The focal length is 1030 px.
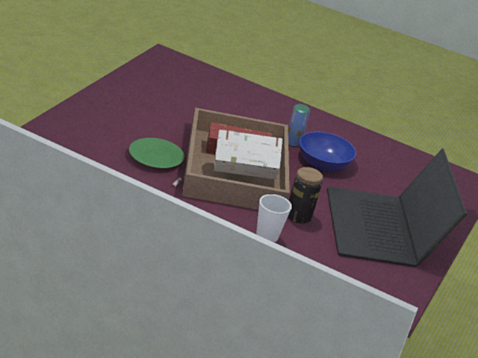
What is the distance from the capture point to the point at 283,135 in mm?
3270

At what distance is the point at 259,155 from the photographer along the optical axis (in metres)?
3.022

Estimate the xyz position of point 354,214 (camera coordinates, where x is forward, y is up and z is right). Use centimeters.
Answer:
(305.4, -10.5, 34.1)

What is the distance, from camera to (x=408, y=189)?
315.5 centimetres

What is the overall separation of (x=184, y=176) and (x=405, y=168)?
77.3 centimetres

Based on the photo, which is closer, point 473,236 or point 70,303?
point 70,303

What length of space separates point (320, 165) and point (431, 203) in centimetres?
38.7

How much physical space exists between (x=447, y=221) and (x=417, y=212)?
17.6 cm

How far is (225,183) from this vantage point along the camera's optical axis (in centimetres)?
295.2

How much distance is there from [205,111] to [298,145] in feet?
1.062

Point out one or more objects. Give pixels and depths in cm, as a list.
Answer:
- jar [305, 195]: 292.0 cm
- box [248, 154]: 301.9 cm

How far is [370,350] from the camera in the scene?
251.0 cm

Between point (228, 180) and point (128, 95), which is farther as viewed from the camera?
point (128, 95)

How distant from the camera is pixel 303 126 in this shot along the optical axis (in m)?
3.305

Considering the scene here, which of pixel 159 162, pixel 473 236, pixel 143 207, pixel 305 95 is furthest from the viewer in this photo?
pixel 305 95

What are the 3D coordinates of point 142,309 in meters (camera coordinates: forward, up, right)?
(2.794, -0.352, -0.261)

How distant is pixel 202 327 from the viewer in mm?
2725

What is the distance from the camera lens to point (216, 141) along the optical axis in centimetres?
316.1
